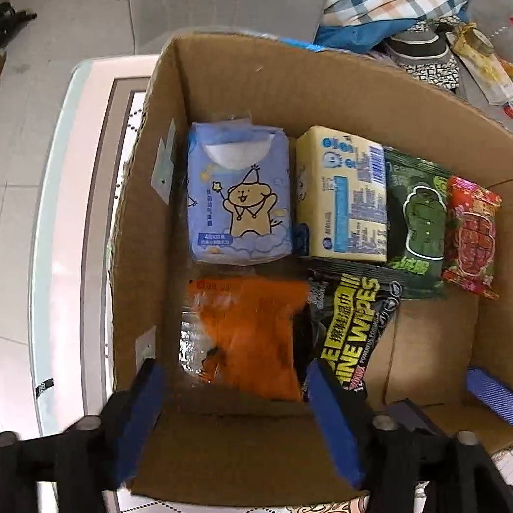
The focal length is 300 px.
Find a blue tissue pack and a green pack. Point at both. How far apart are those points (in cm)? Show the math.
Blue tissue pack: pixel (238, 162), depth ≈ 18.5 cm
Green pack: pixel (416, 181), depth ≈ 18.7 cm
Difference in the image plane ≈ 13.4 cm
Depth difference = 18.7 − 18.5 = 0.2 cm
Total distance = √(difference in the image plane² + depth difference²) = √(13.4² + 0.2²) = 13.4 cm
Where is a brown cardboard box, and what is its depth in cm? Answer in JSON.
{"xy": [219, 445], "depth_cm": 17.9}
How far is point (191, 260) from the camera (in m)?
0.21
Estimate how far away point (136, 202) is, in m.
0.13
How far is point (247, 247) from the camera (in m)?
0.19
